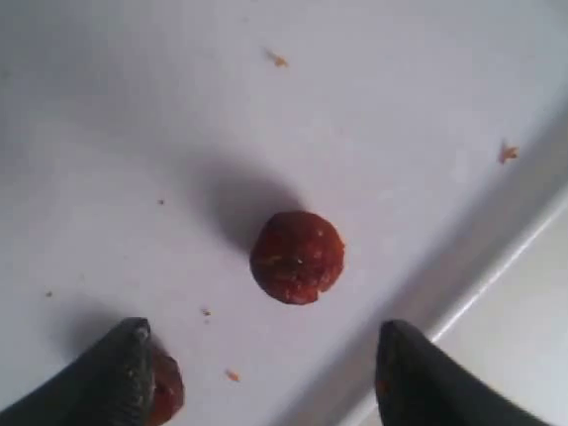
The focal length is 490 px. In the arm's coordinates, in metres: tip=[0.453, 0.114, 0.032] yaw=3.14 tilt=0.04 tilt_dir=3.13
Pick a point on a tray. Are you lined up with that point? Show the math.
Tray: at (129, 138)
Spot straight below the gripper: (258, 295)
Offset right in the picture ≈ -0.039 m
Offset up in the picture ≈ 0.042 m
Picture right, in the arm's axes = (cos(yaw), sin(yaw)) = (cos(3.14), sin(3.14)) = (-1.000, 0.002)
Picture up, in the arm's axes = (-sin(yaw), cos(yaw)) = (-0.002, -1.000)
Move = offset right × picture right + offset up × picture up = -0.039 × (-1.000, 0.002) + 0.042 × (-0.002, -1.000) = (0.039, -0.042) m
Target = tip + move = (0.453, 0.114) + (0.039, -0.042) = (0.492, 0.072) m
Distance to move = √(0.039² + (-0.042)²) = 0.057 m
Lined up (within 0.02 m)? 0.057 ≥ 0.02, so no
